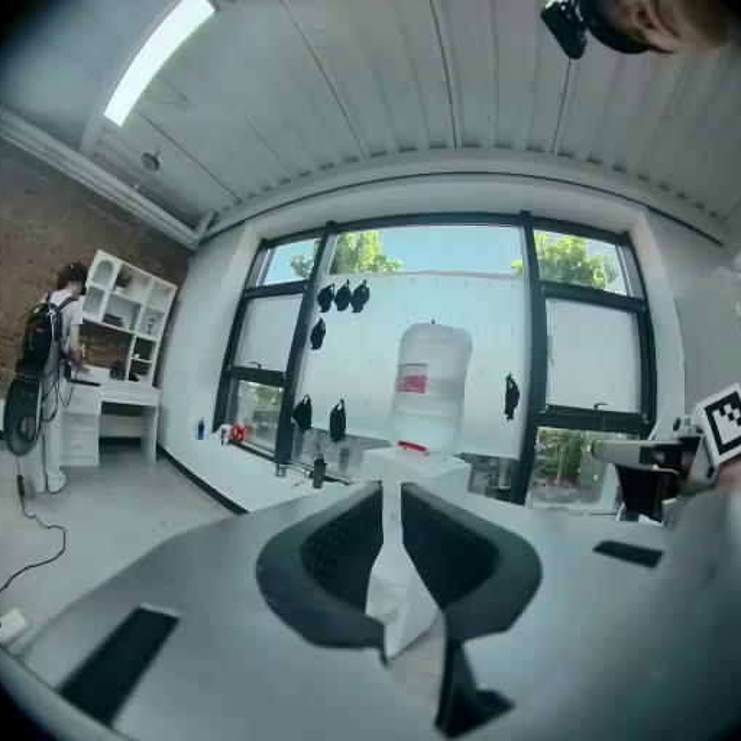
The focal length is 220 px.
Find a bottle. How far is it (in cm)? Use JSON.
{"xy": [426, 417], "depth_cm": 67.8}
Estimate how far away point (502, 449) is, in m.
1.24
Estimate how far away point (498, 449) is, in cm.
124.3
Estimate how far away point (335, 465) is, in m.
1.53
